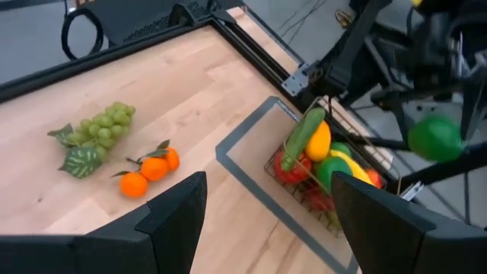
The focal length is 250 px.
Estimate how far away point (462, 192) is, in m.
2.68
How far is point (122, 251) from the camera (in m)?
0.05
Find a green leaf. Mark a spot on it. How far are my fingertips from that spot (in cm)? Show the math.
Where the fingertips would meet: at (268, 182), depth ≈ 11.0 cm
Green leaf: at (81, 164), depth ≈ 37.2 cm
Ahead = object depth - fingertip depth = 37.2 - 11.0 = 26.2 cm
Right of the fingertips ≈ -25.9 cm
Down from the fingertips ≈ 1.8 cm
Distance = sqrt(ahead^2 + right^2 + down^2) = sqrt(26.2^2 + (-25.9)^2 + 1.8^2) = 36.9 cm
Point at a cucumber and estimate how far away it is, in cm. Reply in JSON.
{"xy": [307, 126], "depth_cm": 51.2}
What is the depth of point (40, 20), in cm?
140.2
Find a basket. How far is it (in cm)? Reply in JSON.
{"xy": [307, 189], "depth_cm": 52.0}
